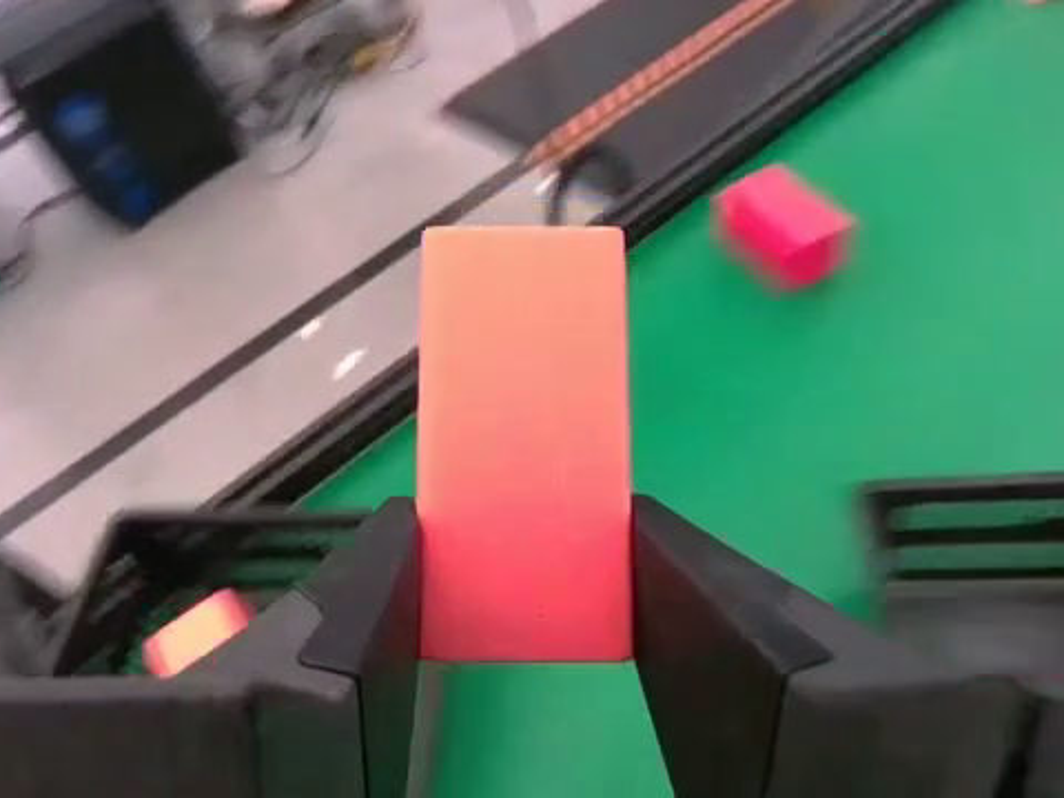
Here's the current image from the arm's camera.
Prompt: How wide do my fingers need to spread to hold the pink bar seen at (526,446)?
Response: 2.9 cm

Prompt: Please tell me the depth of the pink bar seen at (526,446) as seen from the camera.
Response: 9.9 cm

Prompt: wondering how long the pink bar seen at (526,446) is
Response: 6.0 cm

